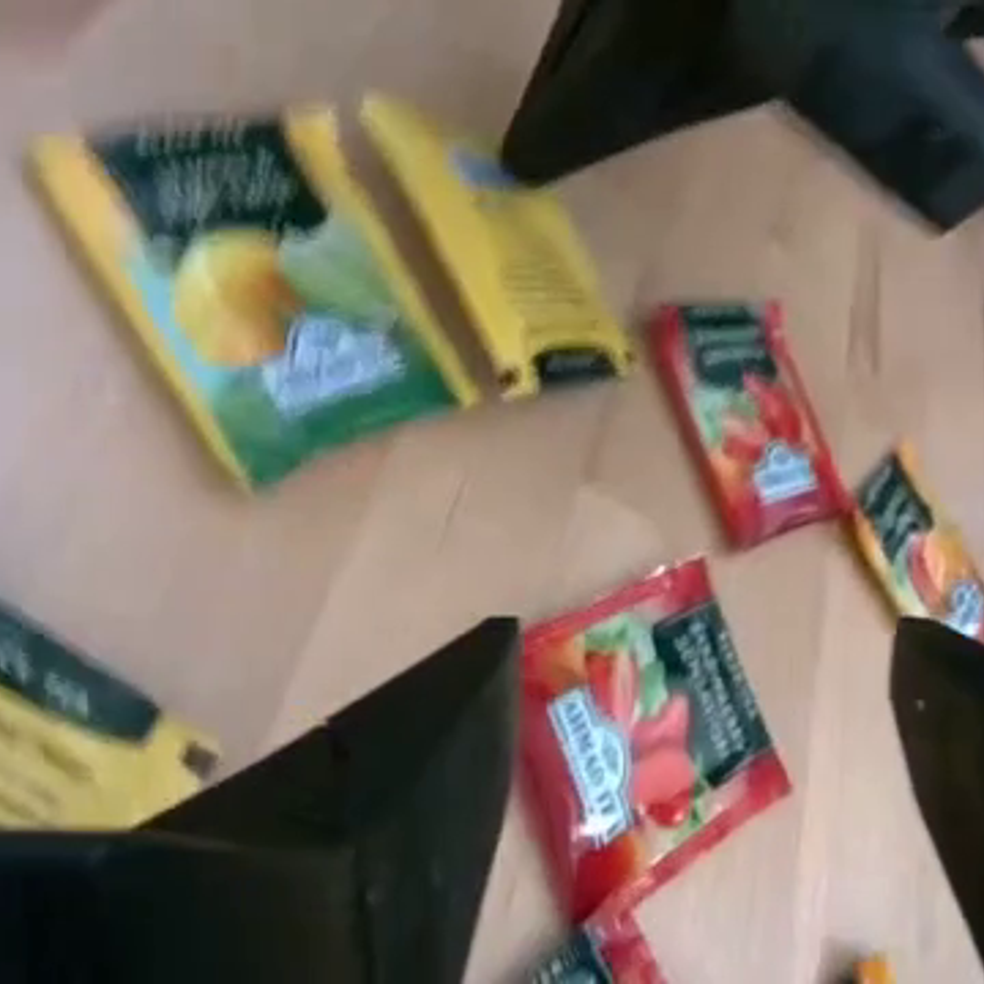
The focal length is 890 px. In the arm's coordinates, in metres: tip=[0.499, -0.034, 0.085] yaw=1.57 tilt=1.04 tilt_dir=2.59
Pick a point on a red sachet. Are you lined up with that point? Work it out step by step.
Red sachet: pixel (640, 717)
Going straight down, the gripper lands at: (357, 754)
Gap right in the picture ≈ 0.066 m
Gap up in the picture ≈ 0.016 m
Picture right, in the arm's axes = (cos(yaw), sin(yaw)) = (cos(1.57), sin(1.57)) = (0.001, 1.000)
Picture up, in the arm's axes = (-sin(yaw), cos(yaw)) = (-1.000, 0.001)
Move = gap right × picture right + gap up × picture up = 0.066 × (0.001, 1.000) + 0.016 × (-1.000, 0.001) = (-0.016, 0.066) m
Goal = tip + move = (0.499, -0.034) + (-0.016, 0.066) = (0.483, 0.032) m
Distance to move = √((-0.016)² + 0.066²) = 0.068 m
Lined up (within 0.02 m)? 0.068 ≥ 0.02, so no
